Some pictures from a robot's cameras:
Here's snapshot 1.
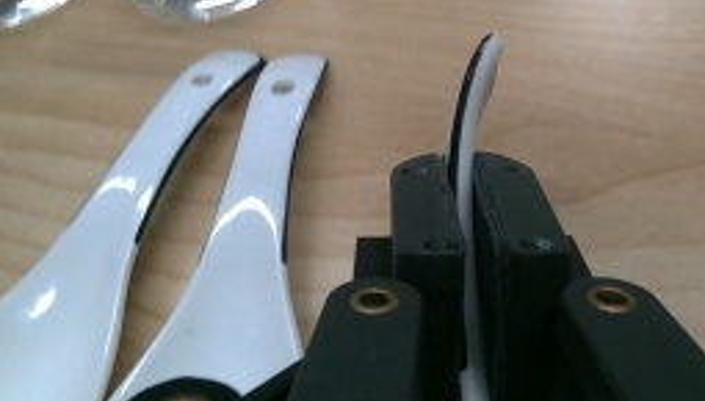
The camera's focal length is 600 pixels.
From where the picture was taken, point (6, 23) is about 8 inches away.
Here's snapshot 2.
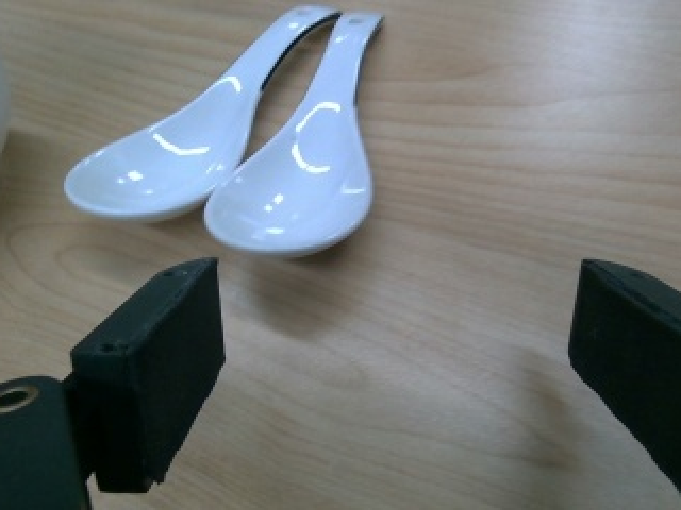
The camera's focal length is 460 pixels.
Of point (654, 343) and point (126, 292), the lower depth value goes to point (654, 343).
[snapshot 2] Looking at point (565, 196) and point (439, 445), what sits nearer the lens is point (439, 445).
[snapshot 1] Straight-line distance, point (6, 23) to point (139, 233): 5 inches.
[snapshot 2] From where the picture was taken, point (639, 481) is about 4 inches away.
